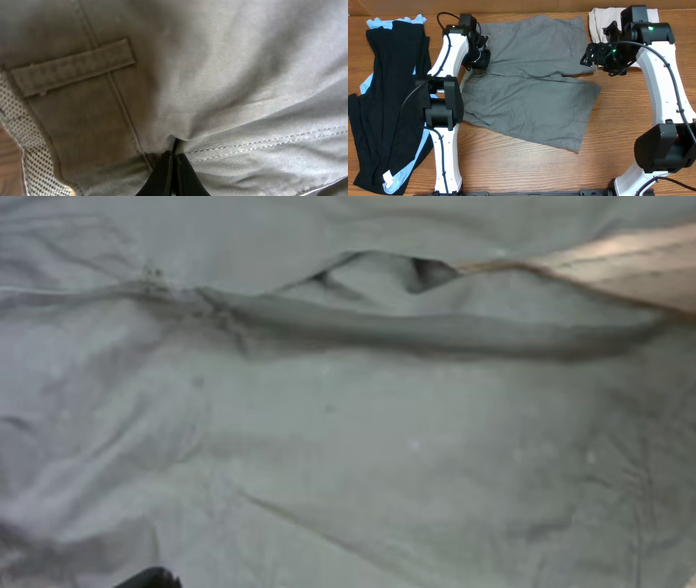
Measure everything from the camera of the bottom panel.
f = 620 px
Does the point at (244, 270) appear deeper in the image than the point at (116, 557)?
No
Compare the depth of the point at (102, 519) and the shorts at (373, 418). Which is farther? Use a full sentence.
Of the two, the point at (102, 519) and the shorts at (373, 418), the farther is the point at (102, 519).
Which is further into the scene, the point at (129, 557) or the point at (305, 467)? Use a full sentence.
Comparing the point at (129, 557) with the point at (305, 467), the object at greater depth is the point at (129, 557).
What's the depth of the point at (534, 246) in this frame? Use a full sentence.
The point at (534, 246) appears at a camera distance of 254 mm.
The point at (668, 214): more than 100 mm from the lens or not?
Yes
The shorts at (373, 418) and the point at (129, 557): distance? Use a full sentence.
The distance separating the shorts at (373, 418) and the point at (129, 557) is roughly 207 mm.
